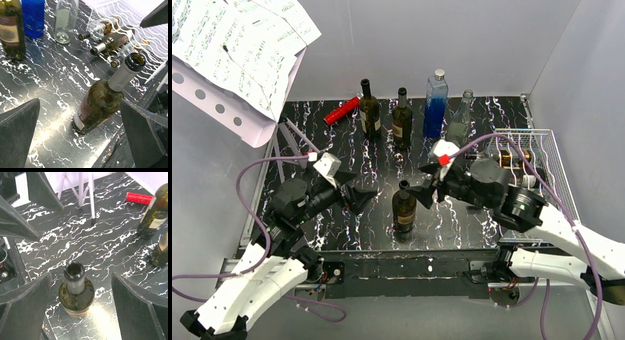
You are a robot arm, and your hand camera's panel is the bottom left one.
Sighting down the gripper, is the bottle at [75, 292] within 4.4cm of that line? nope
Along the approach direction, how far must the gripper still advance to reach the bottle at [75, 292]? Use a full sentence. Along the tool axis, the bottle at [75, 292] sits beyond the tool tip by 2.6cm.
